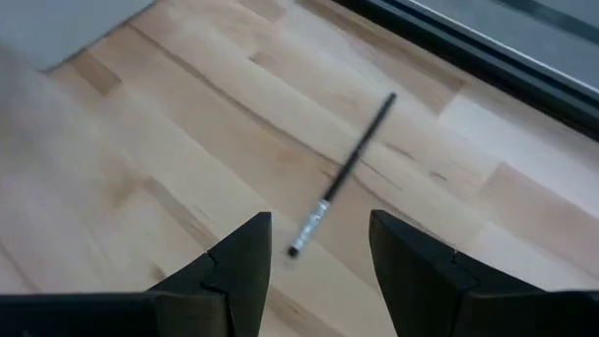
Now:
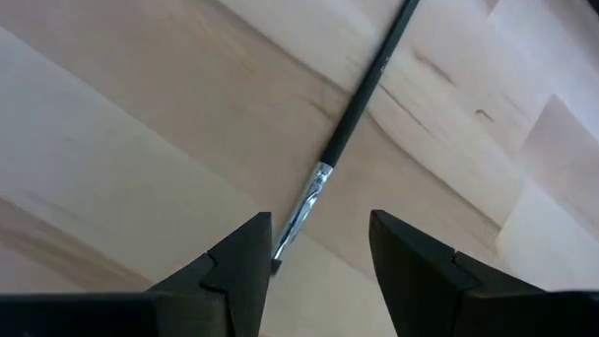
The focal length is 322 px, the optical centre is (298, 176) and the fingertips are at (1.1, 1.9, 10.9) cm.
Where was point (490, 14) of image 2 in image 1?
[439, 119]
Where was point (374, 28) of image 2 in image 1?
[356, 130]
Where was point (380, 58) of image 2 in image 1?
[362, 145]
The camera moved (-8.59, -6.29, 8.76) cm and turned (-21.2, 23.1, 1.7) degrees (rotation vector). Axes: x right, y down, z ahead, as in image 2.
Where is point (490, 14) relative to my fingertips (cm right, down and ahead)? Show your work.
Match in image 1: (439, 119)
Lens distortion: small
Corrected for the turn = (439, 119) rotated by (21.2, -23.1, -1.7) degrees = (305, -11)
Disparity in x = 305 - 490 = -185 px
Pixels from centre = 305 - 298 = 7 px
Depth = (focal length × move right - pixels from centre × move ahead) / disparity = (322 × (-8.59) - 7 × 8.76) / (-185) = (-2765.98 - 61.32) / (-185) = -2827.3 / (-185) = 15.3 cm
Right of the camera ≈ 9.3 cm
Down from the camera ≈ -7.8 cm
From the fingertips = (right, down, depth) - fingertips = (9.3, -7.8, 15.3) - (1.1, 1.9, 10.9) = (8.2, -9.7, 4.4) cm
Would the fingertips close on that exact spot? no
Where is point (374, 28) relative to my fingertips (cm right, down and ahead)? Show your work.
Match in image 1: (356, 130)
Lens distortion: small
Corrected for the turn = (356, 130) rotated by (21.2, -23.1, -1.7) degrees = (218, -8)
Disparity in x = 218 - 374 = -156 px
Pixels from centre = 218 - 298 = -80 px
Depth = (focal length × move right - pixels from centre × move ahead) / disparity = (322 × (-8.59) - (-80) × 8.76) / (-156) = (-2765.98 - (-700.8)) / (-156) = -2065.18 / (-156) = 13.2 cm
Right of the camera = (x - centre x) × depth / focal length = (374 - 298) × 13.2 / 322 = 3.1 cm
Down from the camera = (y - centre y) × depth / focal length = (28 - 176) × 13.2 / 322 = -6.1 cm
From the fingertips = (right, down, depth) - fingertips = (3.1, -6.1, 13.2) - (1.1, 1.9, 10.9) = (2.0, -8.0, 2.3) cm
Would the fingertips close on that exact spot? no
